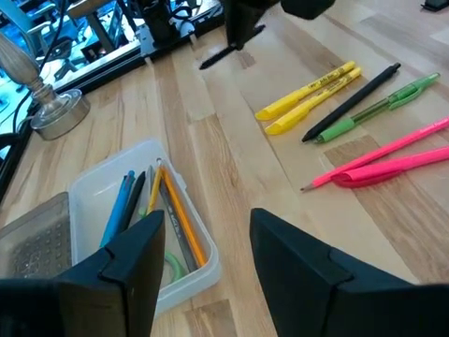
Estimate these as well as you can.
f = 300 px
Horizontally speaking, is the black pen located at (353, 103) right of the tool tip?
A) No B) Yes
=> B)
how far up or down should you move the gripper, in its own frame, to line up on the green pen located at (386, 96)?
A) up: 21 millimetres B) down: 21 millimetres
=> A)
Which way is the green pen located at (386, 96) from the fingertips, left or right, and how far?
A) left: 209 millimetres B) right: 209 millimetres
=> B)
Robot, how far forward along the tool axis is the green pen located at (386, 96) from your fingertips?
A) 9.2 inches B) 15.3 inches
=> A)
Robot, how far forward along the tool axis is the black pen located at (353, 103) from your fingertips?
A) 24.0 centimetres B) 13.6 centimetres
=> A)
